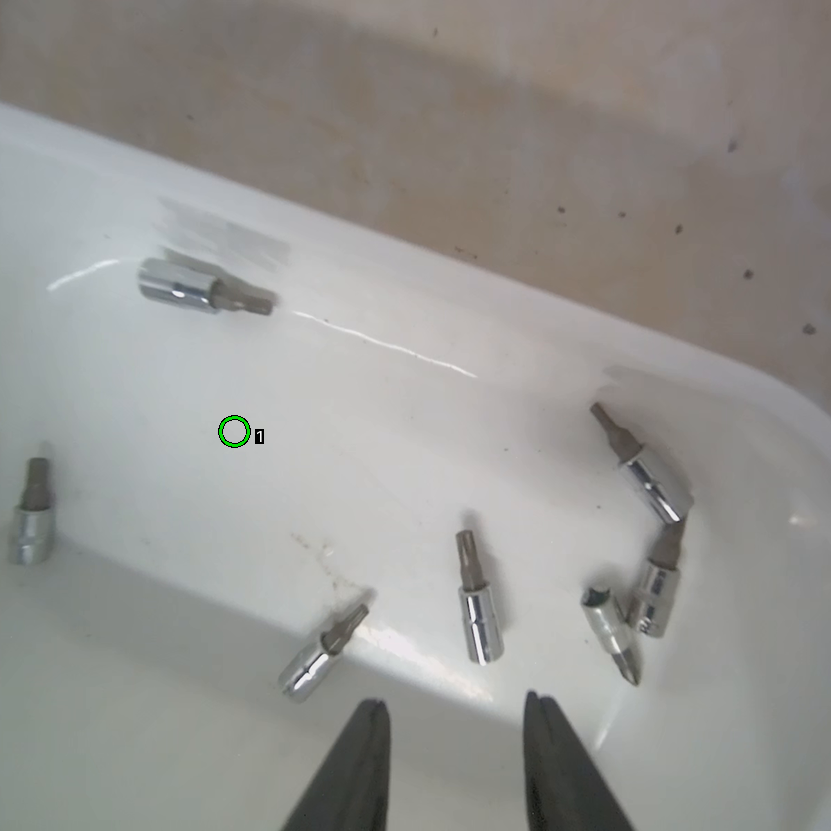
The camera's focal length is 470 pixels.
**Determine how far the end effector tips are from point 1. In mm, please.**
Around 108 mm to point 1.

